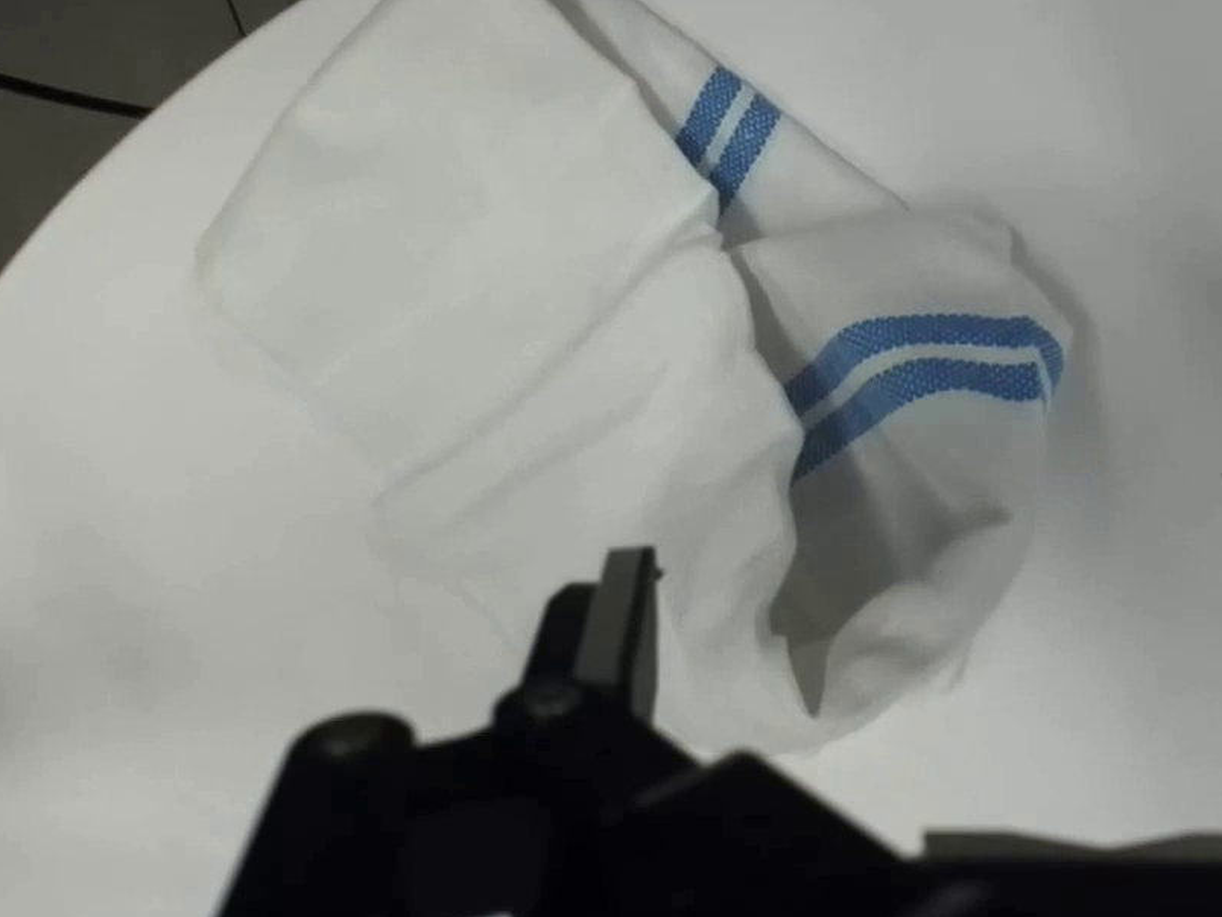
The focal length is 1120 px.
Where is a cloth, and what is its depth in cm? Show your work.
Position in the image: (646, 341)
Edges: (481, 605), (794, 121)
Apparent span = sqrt((794 - 481)^2 + (605 - 121)^2) = 576 px
Actual span ≈ 18.2 cm
Depth = focal length * actual span / apparent span = 1120 * 18.2 / 576 = 35.4 cm
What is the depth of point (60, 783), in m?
0.414
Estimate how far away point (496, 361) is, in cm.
35.1
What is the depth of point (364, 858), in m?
0.093
